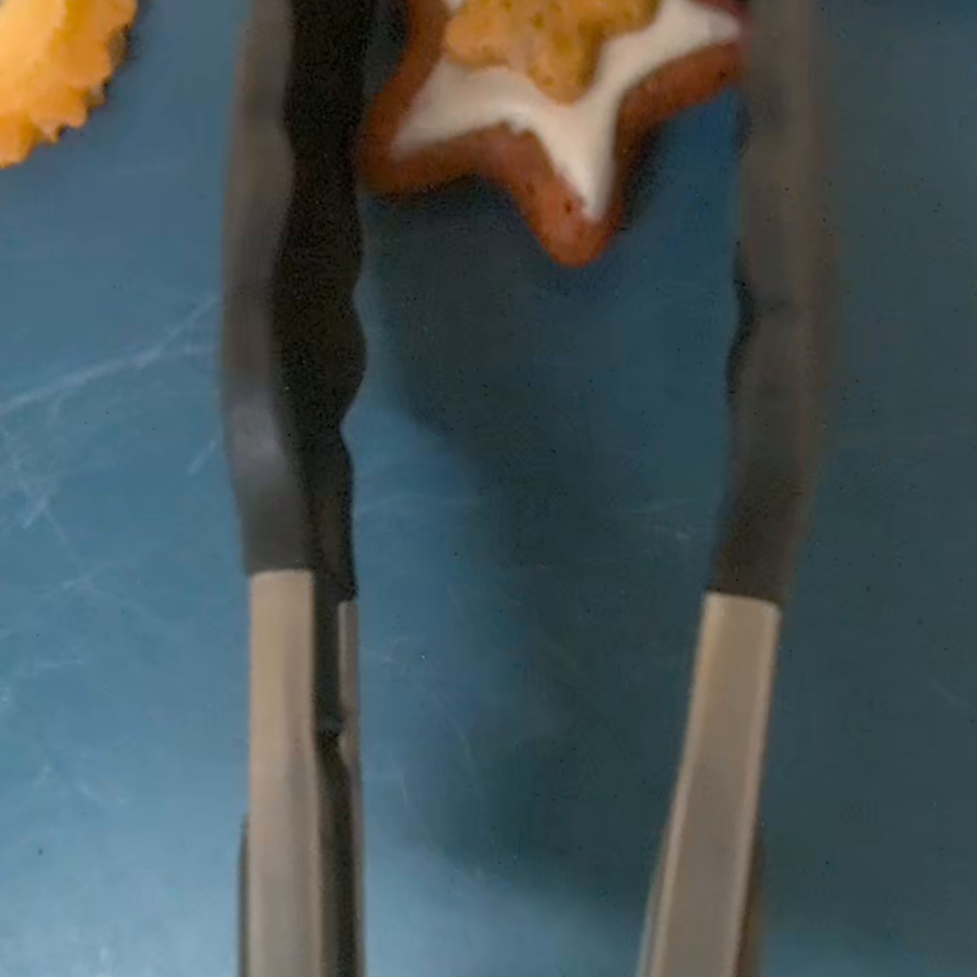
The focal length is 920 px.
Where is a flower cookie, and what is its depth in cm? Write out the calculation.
Location: (569, 34)
Edge pixels: (407, 22), (739, 47)
Apparent span = sqrt((739 - 407)^2 + (47 - 22)^2) = 333 px
Actual span ≈ 4.2 cm
Distance from the camera = focal length * actual span / apparent span = 920 * 4.2 / 333 = 11.6 cm
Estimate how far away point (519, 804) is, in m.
0.128
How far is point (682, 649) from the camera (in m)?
0.126
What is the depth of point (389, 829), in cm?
13.0
